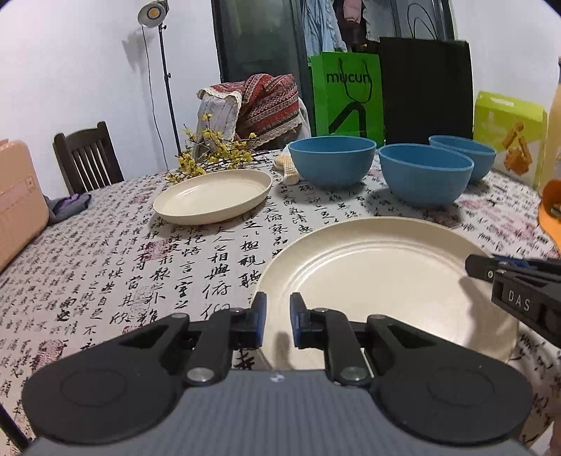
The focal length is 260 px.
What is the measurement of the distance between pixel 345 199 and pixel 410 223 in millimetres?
166

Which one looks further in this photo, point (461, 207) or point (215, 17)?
point (215, 17)

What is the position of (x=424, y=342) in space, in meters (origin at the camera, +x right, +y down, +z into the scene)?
(0.045, 0.033, 0.066)

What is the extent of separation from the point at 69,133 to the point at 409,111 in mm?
1207

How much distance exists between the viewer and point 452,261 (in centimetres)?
20.0

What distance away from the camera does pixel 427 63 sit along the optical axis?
0.491m

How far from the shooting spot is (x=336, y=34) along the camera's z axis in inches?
81.09

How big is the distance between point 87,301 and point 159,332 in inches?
9.45

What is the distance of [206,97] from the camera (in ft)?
3.573

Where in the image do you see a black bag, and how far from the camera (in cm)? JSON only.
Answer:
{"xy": [425, 87], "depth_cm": 52.8}

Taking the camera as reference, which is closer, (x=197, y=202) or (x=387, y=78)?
(x=197, y=202)

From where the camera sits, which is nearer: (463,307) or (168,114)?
(463,307)

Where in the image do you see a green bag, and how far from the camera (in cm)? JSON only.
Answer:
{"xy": [346, 93], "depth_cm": 58.4}

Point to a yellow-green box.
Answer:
[508,129]

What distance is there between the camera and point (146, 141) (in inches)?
64.44

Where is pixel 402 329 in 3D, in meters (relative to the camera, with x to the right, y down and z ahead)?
(0.042, 0.032, 0.076)

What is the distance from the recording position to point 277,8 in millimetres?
1549

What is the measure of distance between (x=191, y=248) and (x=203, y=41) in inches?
75.12

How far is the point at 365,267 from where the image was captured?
0.714 feet

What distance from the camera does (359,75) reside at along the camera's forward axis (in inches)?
22.16
